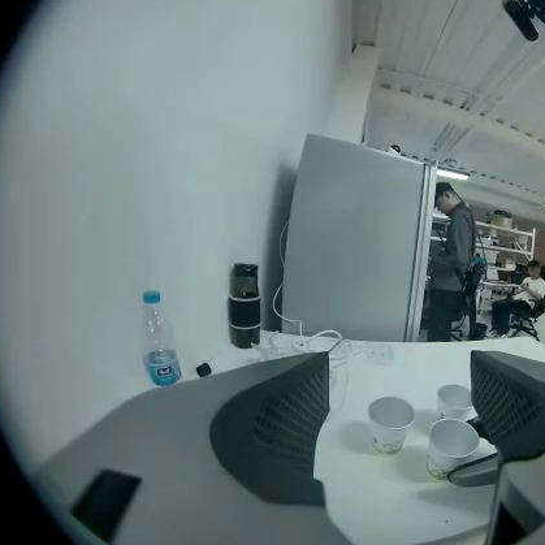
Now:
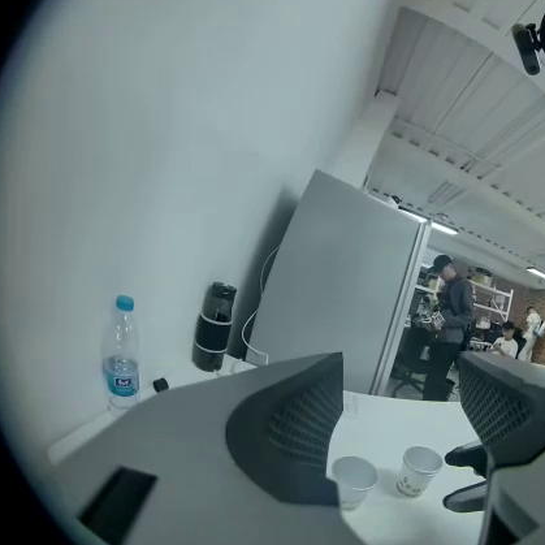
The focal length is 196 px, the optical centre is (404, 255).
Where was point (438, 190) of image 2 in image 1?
[442, 135]
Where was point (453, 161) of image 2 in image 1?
[451, 102]
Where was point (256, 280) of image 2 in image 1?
[276, 253]
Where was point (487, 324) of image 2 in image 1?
[512, 266]
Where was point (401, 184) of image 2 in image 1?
[401, 136]
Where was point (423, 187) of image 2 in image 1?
[425, 136]
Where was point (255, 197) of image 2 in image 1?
[255, 175]
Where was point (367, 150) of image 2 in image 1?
[357, 107]
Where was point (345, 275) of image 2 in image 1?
[359, 231]
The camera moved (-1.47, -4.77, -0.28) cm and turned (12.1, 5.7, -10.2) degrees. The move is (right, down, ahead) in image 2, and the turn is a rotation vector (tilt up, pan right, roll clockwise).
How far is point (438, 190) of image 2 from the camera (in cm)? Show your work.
In image 1: (442, 135)
Lens distortion: too large to triangulate
Depth by eye ≈ 288.8 cm
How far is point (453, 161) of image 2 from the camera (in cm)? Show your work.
In image 1: (451, 102)
Lens distortion: too large to triangulate
Depth by eye ≈ 228.6 cm
